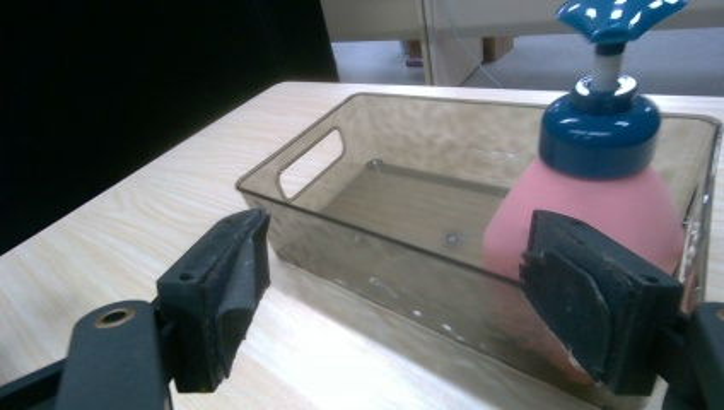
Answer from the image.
- Where in the image do you see the pink pump bottle, and how far from the camera (in m)? (Use none if it's out of view.)
= (589, 209), 0.135 metres
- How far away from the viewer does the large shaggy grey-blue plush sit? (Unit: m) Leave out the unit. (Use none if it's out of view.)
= none
- How far from the surface at (630, 137) is the surface at (282, 351)? (Unit: m) Leave out the unit.
= 0.222
